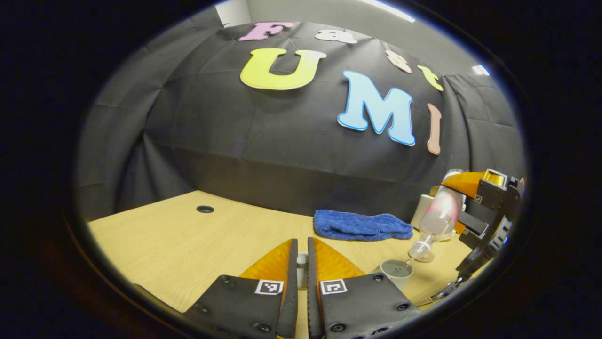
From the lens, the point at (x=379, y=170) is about 54.0 centimeters away.
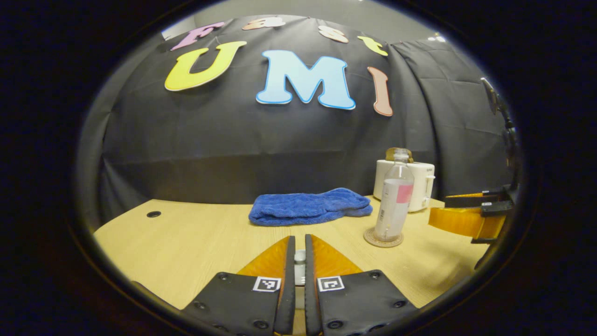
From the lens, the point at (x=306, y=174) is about 53.6 centimeters away.
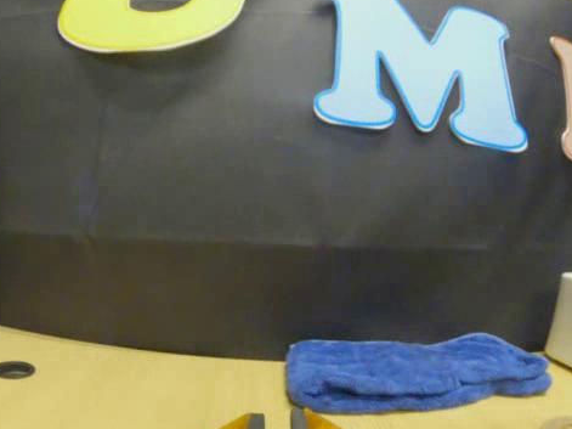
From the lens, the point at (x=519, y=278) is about 58.2 centimeters away.
